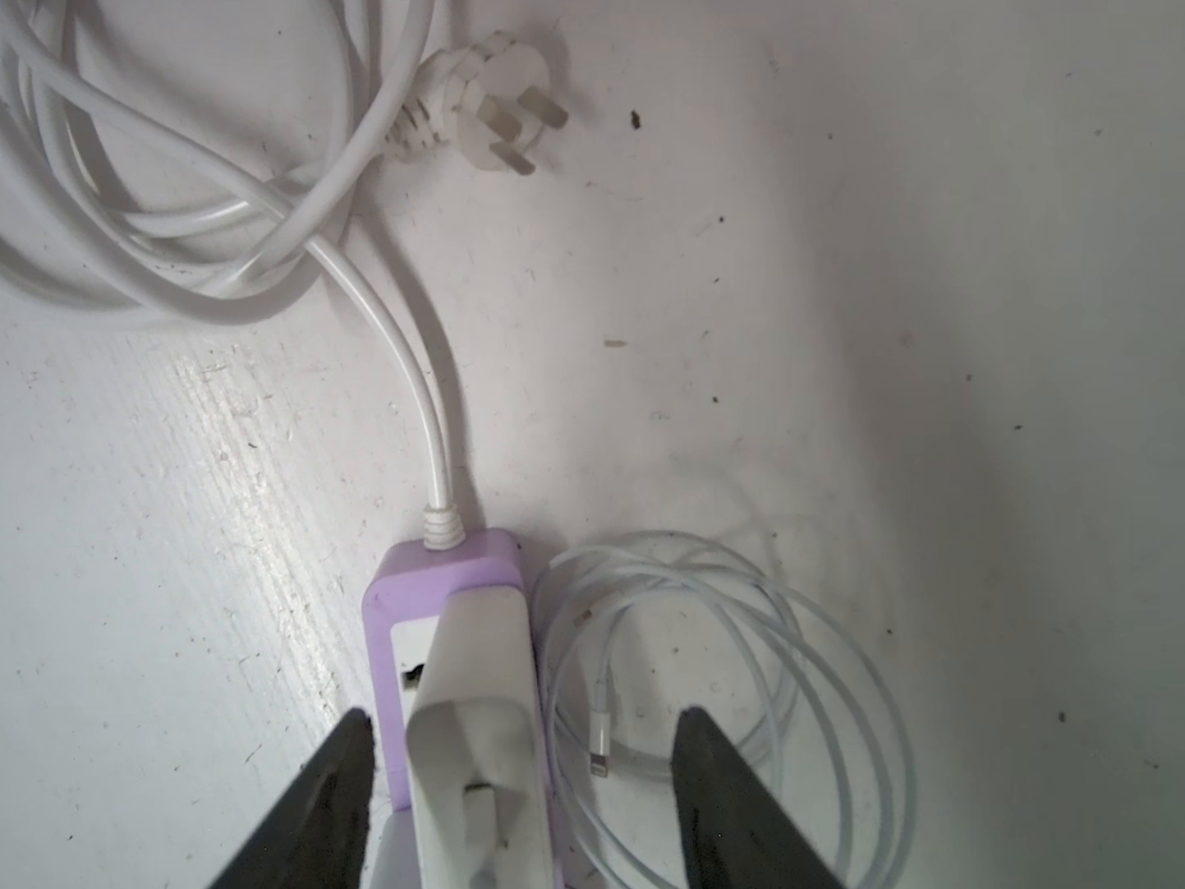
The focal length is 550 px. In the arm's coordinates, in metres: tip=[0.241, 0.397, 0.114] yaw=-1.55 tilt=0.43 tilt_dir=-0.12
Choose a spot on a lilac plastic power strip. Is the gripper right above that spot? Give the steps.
Lilac plastic power strip: pixel (466, 562)
Spot straight below the gripper: (515, 676)
Error right in the image ~ -0.012 m
Error up in the image ~ 0.005 m
Image right, in the arm's axes = (cos(yaw), sin(yaw)) = (cos(-1.55), sin(-1.55)) = (0.021, -1.000)
Image up, in the arm's axes = (-sin(yaw), cos(yaw)) = (1.000, 0.021)
Move = error right * image right + error up * image up = -0.012 * (0.021, -1.000) + 0.005 * (1.000, 0.021) = (0.005, 0.012) m
Target = tip + move = (0.241, 0.397) + (0.005, 0.012) = (0.246, 0.409) m
Length of the move = sqrt(0.005**2 + 0.012**2) = 0.013 m
Lined up (within 0.02 m)? 0.013 < 0.02, so yes
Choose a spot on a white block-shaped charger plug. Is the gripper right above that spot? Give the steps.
White block-shaped charger plug: pixel (483, 704)
Spot straight below the gripper: (515, 676)
Error right in the image ~ -0.007 m
Error up in the image ~ -0.003 m
Image right, in the arm's axes = (cos(yaw), sin(yaw)) = (cos(-1.55), sin(-1.55)) = (0.021, -1.000)
Image up, in the arm's axes = (-sin(yaw), cos(yaw)) = (1.000, 0.021)
Move = error right * image right + error up * image up = -0.007 * (0.021, -1.000) + (-0.003) * (1.000, 0.021) = (-0.003, 0.007) m
Target = tip + move = (0.241, 0.397) + (-0.003, 0.007) = (0.238, 0.404) m
Length of the move = sqrt((-0.003)**2 + 0.007**2) = 0.008 m
Lined up (within 0.02 m)? 0.008 < 0.02, so yes
